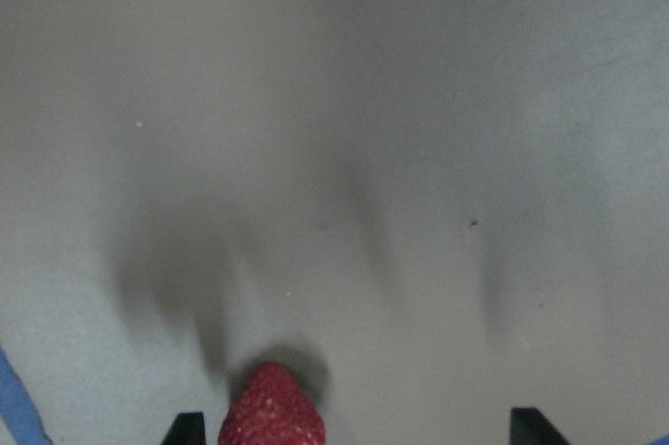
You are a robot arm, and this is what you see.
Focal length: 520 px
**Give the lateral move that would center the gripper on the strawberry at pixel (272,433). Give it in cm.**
2.4 cm left.

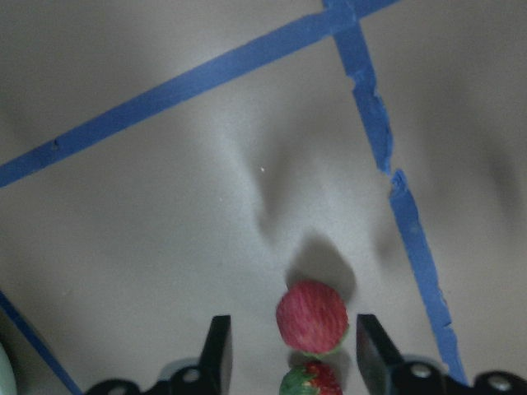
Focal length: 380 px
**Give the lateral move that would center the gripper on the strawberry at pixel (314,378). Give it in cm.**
1.2 cm right.

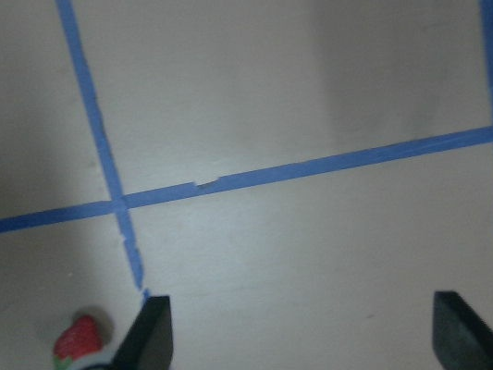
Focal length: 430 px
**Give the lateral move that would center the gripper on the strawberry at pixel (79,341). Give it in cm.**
14.1 cm left.

